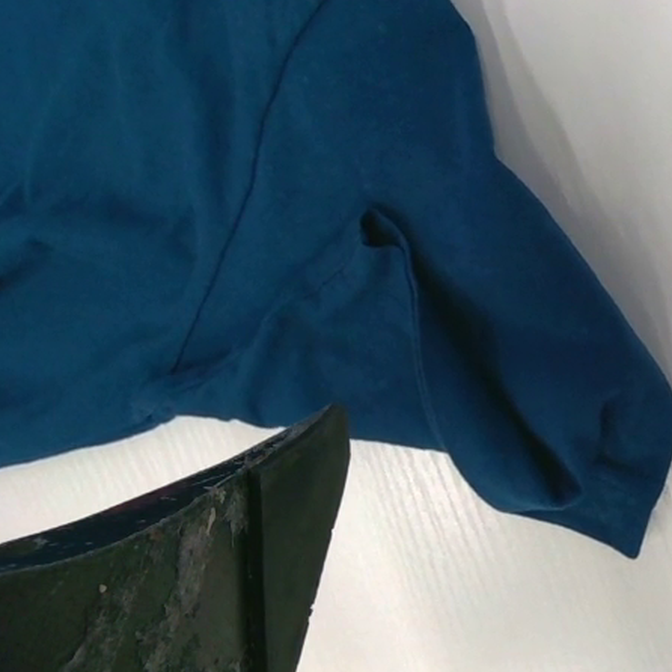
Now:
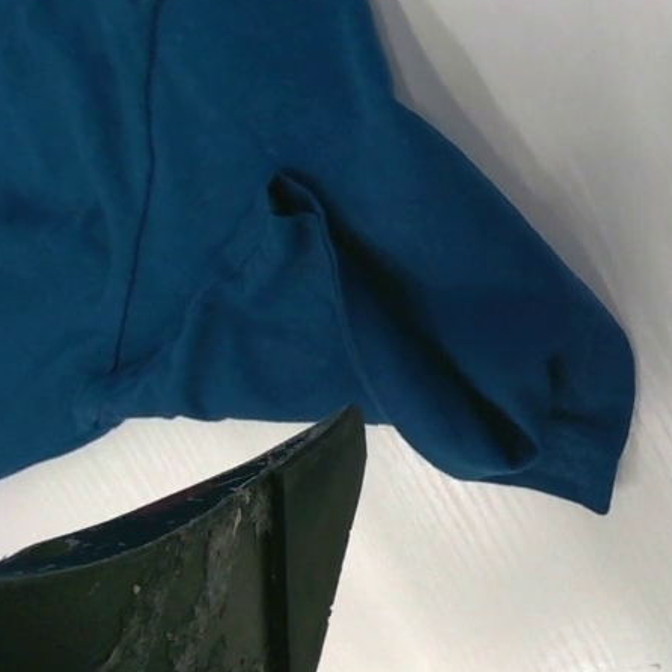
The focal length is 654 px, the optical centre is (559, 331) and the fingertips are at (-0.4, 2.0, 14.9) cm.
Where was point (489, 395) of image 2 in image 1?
[542, 435]
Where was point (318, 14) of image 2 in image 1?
[434, 73]
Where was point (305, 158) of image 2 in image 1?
[397, 197]
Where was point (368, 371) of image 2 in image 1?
[433, 401]
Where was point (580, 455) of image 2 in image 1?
[617, 500]
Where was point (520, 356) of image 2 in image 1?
[576, 402]
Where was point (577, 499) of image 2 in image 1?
[609, 542]
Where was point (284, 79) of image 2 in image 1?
[393, 125]
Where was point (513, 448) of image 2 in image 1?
[557, 486]
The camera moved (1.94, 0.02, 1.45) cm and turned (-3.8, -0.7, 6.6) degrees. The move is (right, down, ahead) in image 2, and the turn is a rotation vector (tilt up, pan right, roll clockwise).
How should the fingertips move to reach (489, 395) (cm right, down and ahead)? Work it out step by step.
Match in image 1: (542, 435)
Lens distortion: small
Without the rotation = (542, 435) rotated by (3.8, 0.7, -6.6) degrees = (560, 392)
Parallax in x = 560 - 489 = 71 px
Pixels from centre = 560 - 559 = 1 px
Depth = (focal length × move right - pixels from centre × move ahead) / parallax = (654 × 1.94 - 1 × 1.45) / 71 = (1268.76 - 1.45) / 71 = 1267.31 / 71 = 17.8 cm
Right of the camera = (x - centre x) × depth / focal length = (489 - 559) × 17.8 / 654 = -1.9 cm
Down from the camera = (y - centre y) × depth / focal length = (395 - 331) × 17.8 / 654 = 1.7 cm
Offset = (right, down, depth) - fingertips = (-1.9, 1.7, 17.8) - (-0.4, 2.0, 14.9) = (-1.5, -0.3, 2.9) cm
Would closing now pinch that exact spot? no
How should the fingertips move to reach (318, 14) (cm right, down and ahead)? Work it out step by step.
Match in image 1: (434, 73)
Lens distortion: small
Without the rotation = (434, 73) rotated by (3.8, 0.7, -6.6) degrees = (407, 39)
Parallax in x = 407 - 318 = 89 px
Pixels from centre = 407 - 559 = -152 px
Depth = (focal length × move right - pixels from centre × move ahead) / parallax = (654 × 1.94 - (-152) × 1.45) / 89 = (1268.76 - (-220.4)) / 89 = 1489.16 / 89 = 16.7 cm
Right of the camera = (x - centre x) × depth / focal length = (318 - 559) × 16.7 / 654 = -6.2 cm
Down from the camera = (y - centre y) × depth / focal length = (14 - 331) × 16.7 / 654 = -8.1 cm
Offset = (right, down, depth) - fingertips = (-6.2, -8.1, 16.7) - (-0.4, 2.0, 14.9) = (-5.8, -10.1, 1.8) cm
Would closing now pinch that exact spot? no
